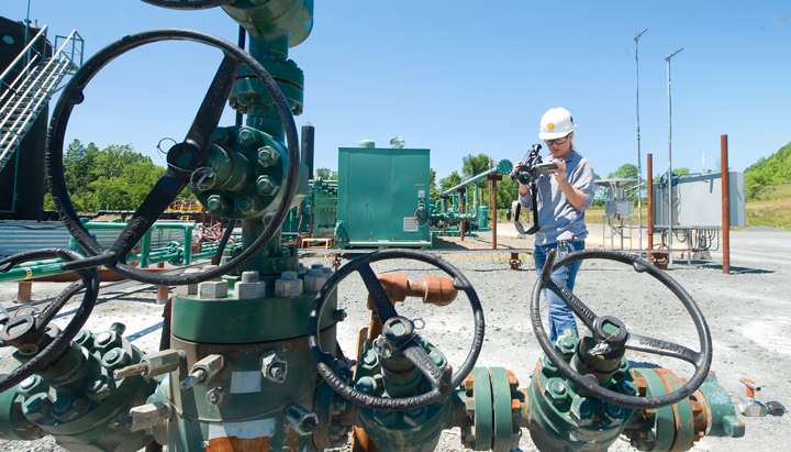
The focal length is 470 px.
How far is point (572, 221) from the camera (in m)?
3.72
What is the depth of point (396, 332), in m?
2.68
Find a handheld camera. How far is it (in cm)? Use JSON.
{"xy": [532, 166], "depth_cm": 345.1}
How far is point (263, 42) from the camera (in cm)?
314.4
